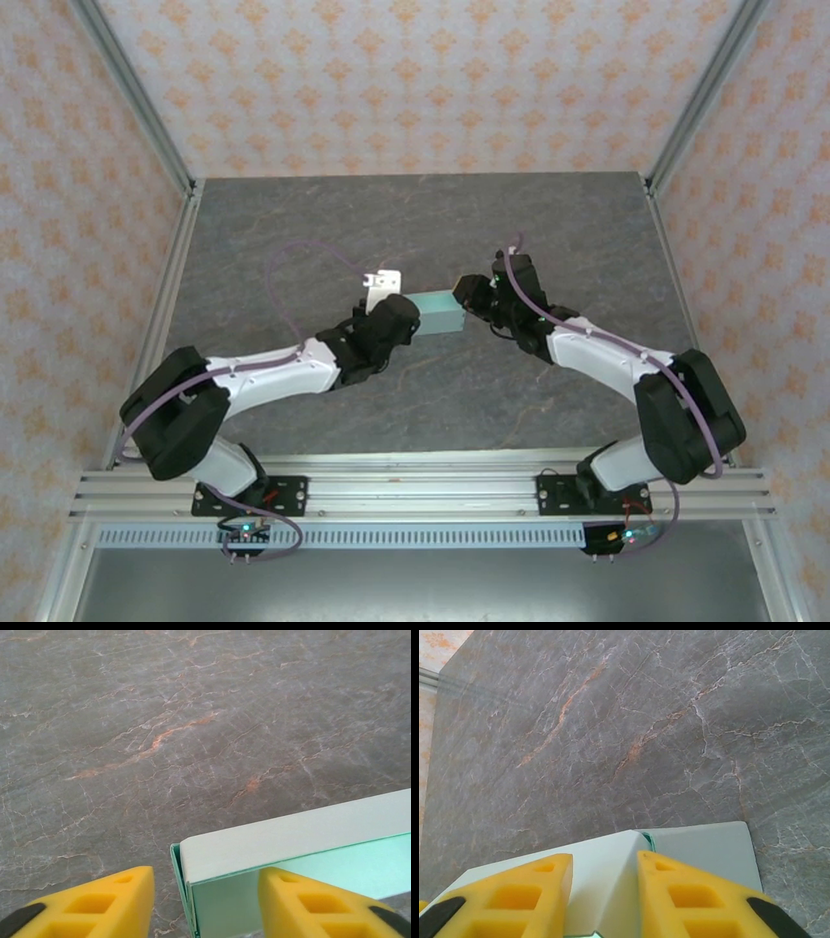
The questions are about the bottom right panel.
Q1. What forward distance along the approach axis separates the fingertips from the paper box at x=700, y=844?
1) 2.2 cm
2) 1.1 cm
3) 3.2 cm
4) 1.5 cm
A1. 3)

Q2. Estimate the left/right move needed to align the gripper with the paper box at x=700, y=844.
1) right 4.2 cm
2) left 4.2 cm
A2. 1)

